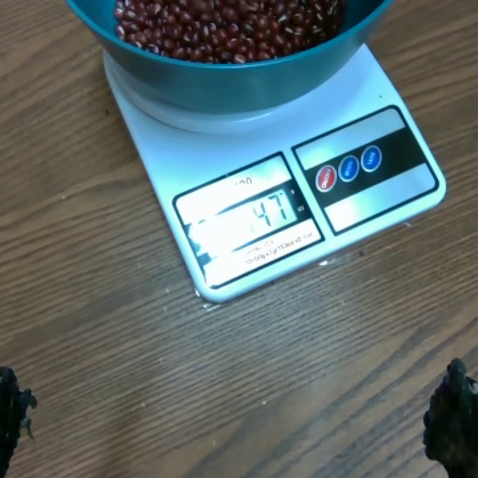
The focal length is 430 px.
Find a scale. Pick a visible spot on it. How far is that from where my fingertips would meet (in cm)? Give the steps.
Where the fingertips would meet: at (230, 393), depth ≈ 9.5 cm
Scale: at (284, 180), depth ≈ 24.0 cm
Forward = object depth − fingertip depth = 24.0 − 9.5 = 14.5 cm
Right of the fingertips ≈ 2.8 cm
Down from the fingertips ≈ -6.7 cm
Total distance = √(forward² + right² + down²) = √(14.5² + 2.8² + (-6.7)²) = 16.2 cm
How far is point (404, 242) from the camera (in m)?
0.249
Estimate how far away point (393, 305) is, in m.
0.239
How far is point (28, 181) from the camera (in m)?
0.265
